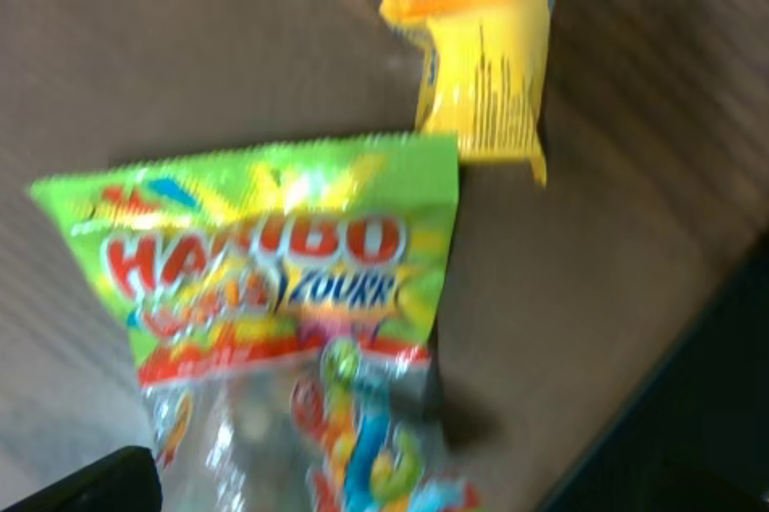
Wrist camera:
Horizontally, the gummy bag at pixel (260, 252) is offset from the gripper to the left.
Measured from the fingertips in the gripper frame, the yellow cracker packet lies 28 millimetres to the right, 71 millimetres up and 116 millimetres forward.
The axial distance from the jaws to the gummy bag at pixel (260, 252) is 98 millimetres.
